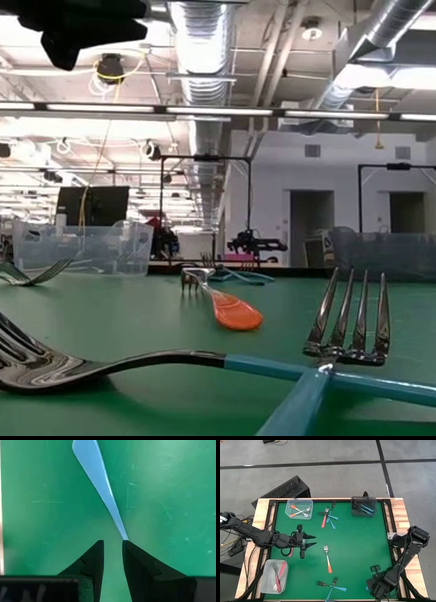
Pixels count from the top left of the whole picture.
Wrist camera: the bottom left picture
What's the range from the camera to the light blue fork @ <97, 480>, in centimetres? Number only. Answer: 11.6
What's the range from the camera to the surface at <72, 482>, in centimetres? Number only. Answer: 11.8
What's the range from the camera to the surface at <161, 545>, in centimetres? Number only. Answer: 14.3
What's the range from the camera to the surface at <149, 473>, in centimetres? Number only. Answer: 11.6
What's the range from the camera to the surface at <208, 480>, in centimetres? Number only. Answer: 11.9
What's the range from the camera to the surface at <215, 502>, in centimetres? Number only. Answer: 12.7
